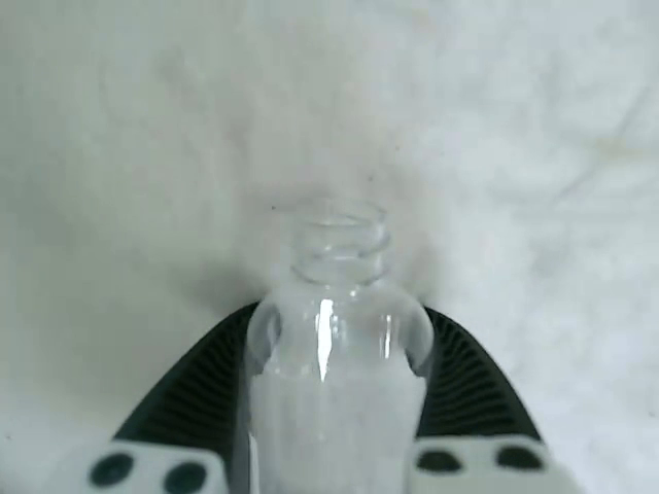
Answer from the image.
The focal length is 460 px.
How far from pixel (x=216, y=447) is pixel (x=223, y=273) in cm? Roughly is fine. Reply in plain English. Best guess: 5 cm.
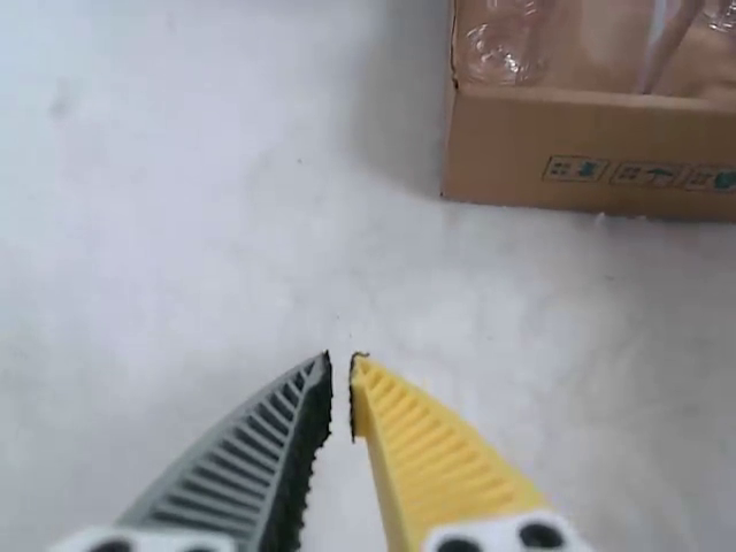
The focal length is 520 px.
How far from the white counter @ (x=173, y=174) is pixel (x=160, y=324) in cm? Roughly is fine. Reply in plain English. Best guess: 7 cm.
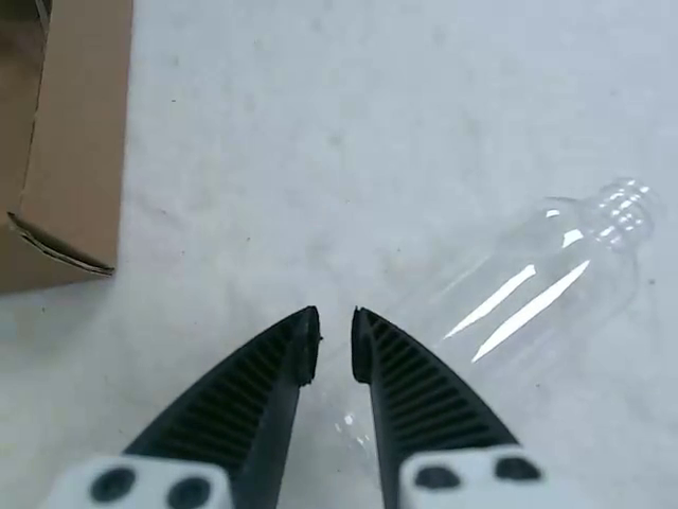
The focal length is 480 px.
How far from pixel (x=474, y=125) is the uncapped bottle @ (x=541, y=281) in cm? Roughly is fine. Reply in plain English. Best guess: 7 cm.
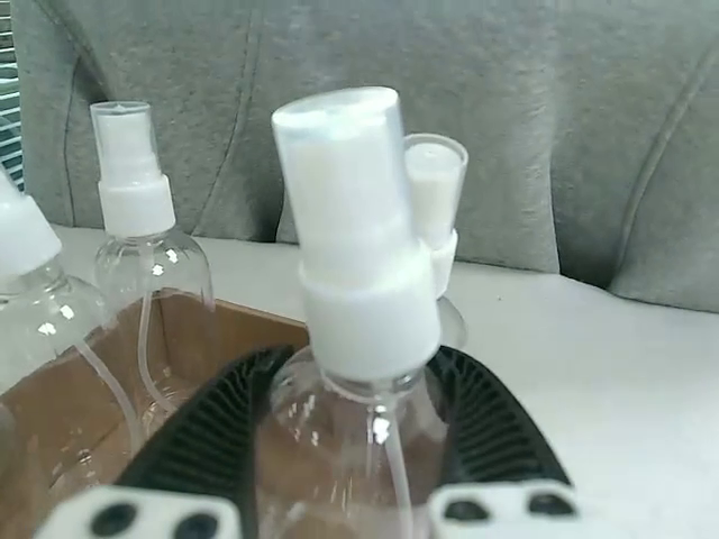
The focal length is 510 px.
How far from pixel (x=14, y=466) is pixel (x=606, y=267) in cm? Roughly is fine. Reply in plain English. Best guess: 34 cm.
